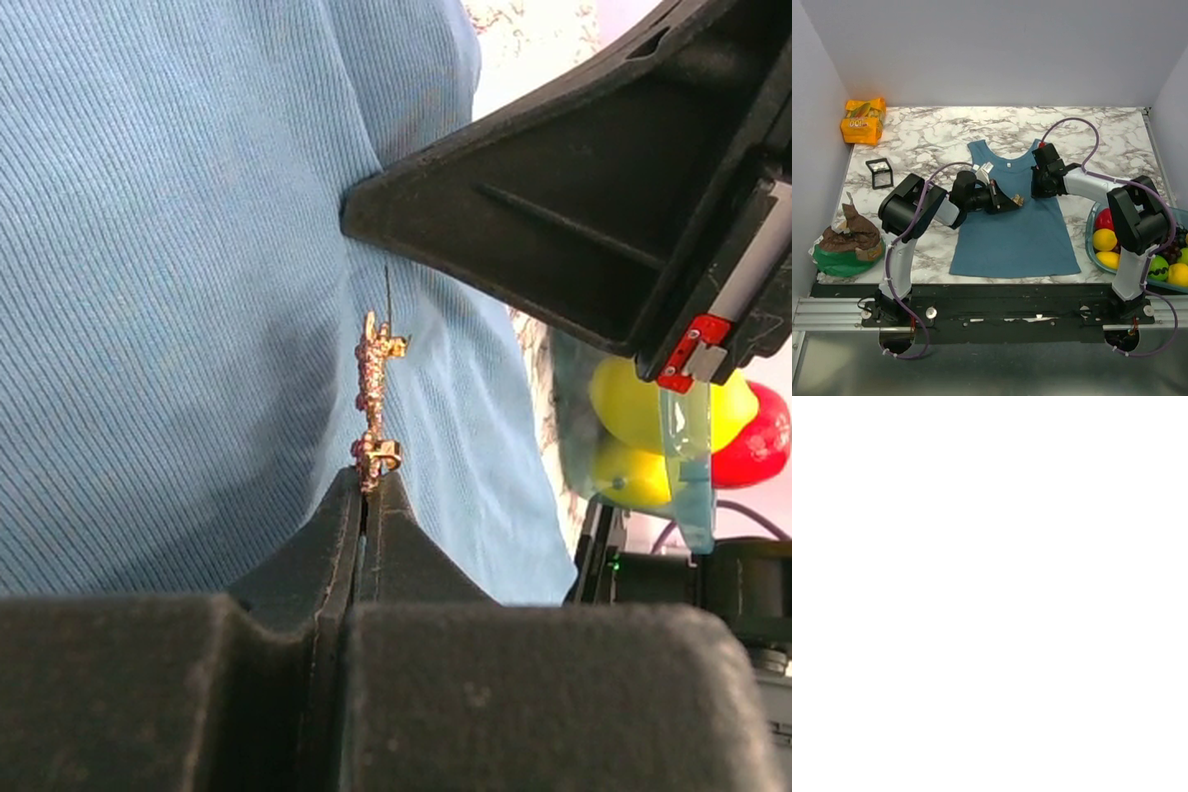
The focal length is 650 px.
How much more remote from the camera is pixel (611, 149) than pixel (159, 571) (inches)?
1.1 inches behind.

Find the depth of the brooch seen at (376, 389). Give it in inches.
It's roughly 5.1 inches from the lens.

Which is the far one, pixel (163, 546) or pixel (706, 478)?
Pixel (706, 478), it's more distant.

Need the farther of the clothing seen at (114, 281) and pixel (317, 261) from the camera.
pixel (317, 261)

